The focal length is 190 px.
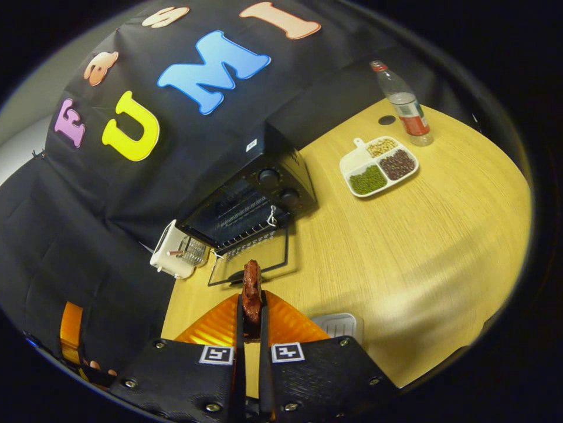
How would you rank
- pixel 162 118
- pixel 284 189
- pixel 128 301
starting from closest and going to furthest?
pixel 284 189 < pixel 162 118 < pixel 128 301

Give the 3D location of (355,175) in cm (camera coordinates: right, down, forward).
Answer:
(15.3, -8.3, 36.1)

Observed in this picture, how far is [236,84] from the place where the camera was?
0.46 meters

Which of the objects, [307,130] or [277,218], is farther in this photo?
[307,130]

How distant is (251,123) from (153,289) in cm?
131.2

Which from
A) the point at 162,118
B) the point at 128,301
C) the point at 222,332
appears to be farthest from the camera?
the point at 128,301

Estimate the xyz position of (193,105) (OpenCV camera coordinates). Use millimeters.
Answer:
(-280, -419, 497)

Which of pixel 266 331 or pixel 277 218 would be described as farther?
pixel 277 218

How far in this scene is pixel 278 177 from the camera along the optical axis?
1.074 ft

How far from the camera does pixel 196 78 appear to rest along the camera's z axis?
428 mm

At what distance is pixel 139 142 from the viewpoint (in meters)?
0.55

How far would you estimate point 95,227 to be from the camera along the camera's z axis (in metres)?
0.73

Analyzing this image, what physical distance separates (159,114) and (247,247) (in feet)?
2.04

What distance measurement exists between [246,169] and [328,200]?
18.7cm

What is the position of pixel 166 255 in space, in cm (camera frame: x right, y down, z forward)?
(-39.2, 17.6, 54.5)

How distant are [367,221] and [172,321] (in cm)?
73.0

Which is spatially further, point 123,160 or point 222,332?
point 123,160

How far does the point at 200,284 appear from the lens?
21.46 inches

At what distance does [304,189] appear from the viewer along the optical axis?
358mm

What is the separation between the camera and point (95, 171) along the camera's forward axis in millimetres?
582

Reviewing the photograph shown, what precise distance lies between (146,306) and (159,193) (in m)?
0.88

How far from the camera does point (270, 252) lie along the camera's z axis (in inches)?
14.70

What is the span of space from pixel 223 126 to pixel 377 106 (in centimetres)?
52.5
